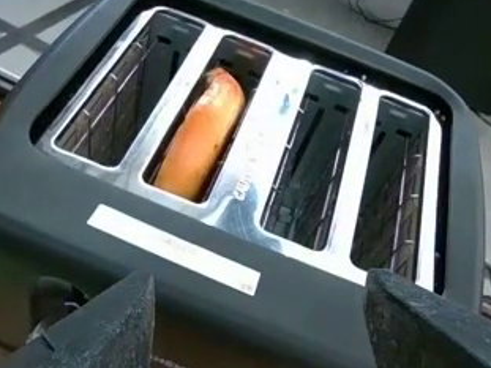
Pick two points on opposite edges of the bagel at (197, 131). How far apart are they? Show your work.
Actual size ≈ 2.4 cm
Edges: (182, 124), (224, 145)
Size in pixels = √((224 − 182)² + (145 − 124)²) = 47 px
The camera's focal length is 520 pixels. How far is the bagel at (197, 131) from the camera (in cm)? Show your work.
Depth = focal length × actual size ÷ size in pixels = 520 × 2.4 ÷ 47 = 26.6 cm
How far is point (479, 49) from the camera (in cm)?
209.8
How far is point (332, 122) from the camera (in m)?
0.319
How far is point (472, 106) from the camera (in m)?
2.329
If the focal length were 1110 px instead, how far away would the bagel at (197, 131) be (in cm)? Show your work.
Depth = focal length × actual size ÷ size in pixels = 1110 × 2.4 ÷ 47 = 56.7 cm
